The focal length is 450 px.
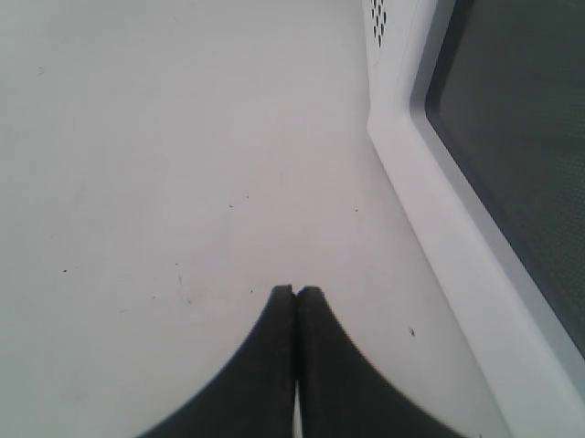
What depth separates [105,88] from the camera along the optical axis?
1.374 feet

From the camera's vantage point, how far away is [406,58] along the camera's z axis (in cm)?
30.3

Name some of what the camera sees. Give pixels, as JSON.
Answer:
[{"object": "open door", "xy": [439, 237]}]

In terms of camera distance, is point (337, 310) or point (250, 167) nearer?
point (337, 310)

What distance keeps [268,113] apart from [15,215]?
21.4cm

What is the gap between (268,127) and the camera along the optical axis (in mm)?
393

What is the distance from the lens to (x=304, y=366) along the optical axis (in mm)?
85

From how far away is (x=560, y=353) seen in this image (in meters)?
0.180

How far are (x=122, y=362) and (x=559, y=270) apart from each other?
0.207 meters

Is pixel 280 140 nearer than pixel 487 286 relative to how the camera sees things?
No

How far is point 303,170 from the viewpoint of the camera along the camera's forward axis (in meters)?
0.354

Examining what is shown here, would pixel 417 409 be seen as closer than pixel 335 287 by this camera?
Yes

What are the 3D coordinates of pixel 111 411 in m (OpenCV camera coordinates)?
(-0.083, 0.099, 0.212)

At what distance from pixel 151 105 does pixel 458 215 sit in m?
0.284

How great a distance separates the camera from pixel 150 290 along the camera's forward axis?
0.262 m

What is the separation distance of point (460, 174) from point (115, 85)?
32.1 cm

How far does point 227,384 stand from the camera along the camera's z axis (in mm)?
73

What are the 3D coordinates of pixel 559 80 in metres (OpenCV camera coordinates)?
(0.108, -0.048, 0.183)
